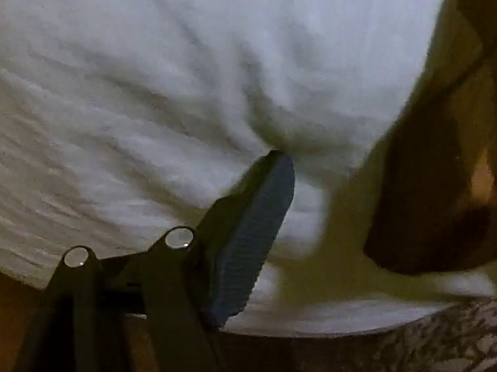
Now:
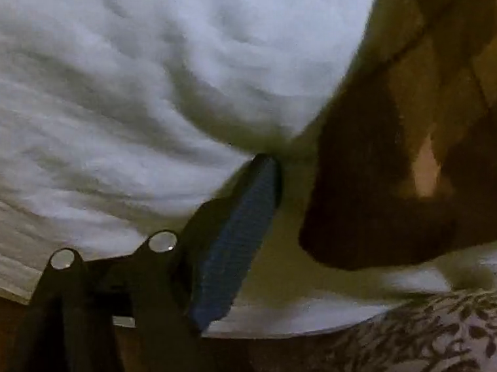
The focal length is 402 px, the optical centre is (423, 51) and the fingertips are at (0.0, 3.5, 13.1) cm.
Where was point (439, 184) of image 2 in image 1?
[493, 196]
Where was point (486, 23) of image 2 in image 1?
out of view
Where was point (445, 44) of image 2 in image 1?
out of view
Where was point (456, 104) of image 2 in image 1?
out of view
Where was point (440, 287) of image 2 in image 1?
[487, 291]
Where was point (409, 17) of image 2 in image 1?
[468, 43]
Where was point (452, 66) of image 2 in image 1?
out of view
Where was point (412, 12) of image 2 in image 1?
[471, 38]
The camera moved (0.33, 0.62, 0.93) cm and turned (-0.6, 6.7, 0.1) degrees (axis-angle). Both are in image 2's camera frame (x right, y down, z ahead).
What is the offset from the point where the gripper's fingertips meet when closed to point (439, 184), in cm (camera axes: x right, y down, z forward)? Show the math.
Match in image 1: (493, 196)
Lens distortion: small
Without the rotation = (493, 196) rotated by (0.6, -6.7, -0.1) degrees = (445, 189)
Disparity in x = 445 - 439 = 6 px, too small to triangulate
Depth ~ 11.9 cm
Right of the camera ~ 0.5 cm
Down from the camera ~ 4.1 cm
From the fingertips = (right, down, depth) - fingertips = (0.5, 4.1, 11.9) - (0.0, 3.5, 13.1) = (0.5, 0.6, -1.2) cm
Between the fingers? yes
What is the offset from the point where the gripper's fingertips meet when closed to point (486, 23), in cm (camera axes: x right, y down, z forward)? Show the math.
Match in image 1: out of view, so can't triangulate
Depth ~ 14.9 cm
Right of the camera = (x - centre x) * depth / focal length = (486 - 423) * 14.9 / 402 = 2.3 cm
Down from the camera = (y - centre y) * depth / focal length = (23 - 51) * 14.9 / 402 = -1.0 cm
From the fingertips = (right, down, depth) - fingertips = (2.3, -1.0, 14.9) - (0.0, 3.5, 13.1) = (2.3, -4.5, 1.8) cm
Between the fingers? no
